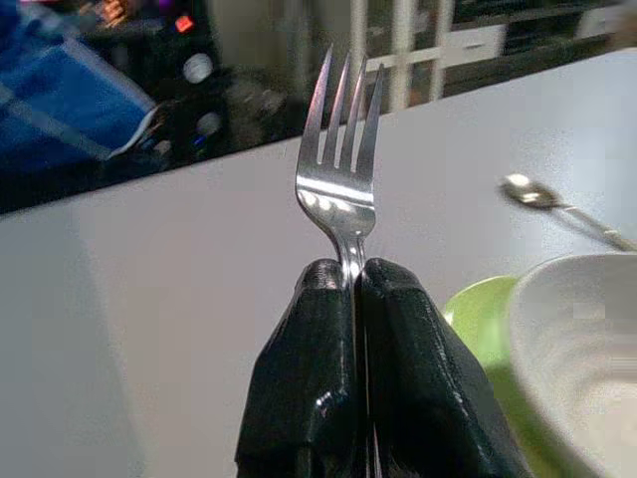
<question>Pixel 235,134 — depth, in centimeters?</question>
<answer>89.9 centimetres</answer>
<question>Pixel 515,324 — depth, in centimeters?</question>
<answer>20.4 centimetres</answer>
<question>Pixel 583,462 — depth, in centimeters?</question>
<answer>14.9 centimetres</answer>
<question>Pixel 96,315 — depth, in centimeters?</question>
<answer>30.6 centimetres</answer>
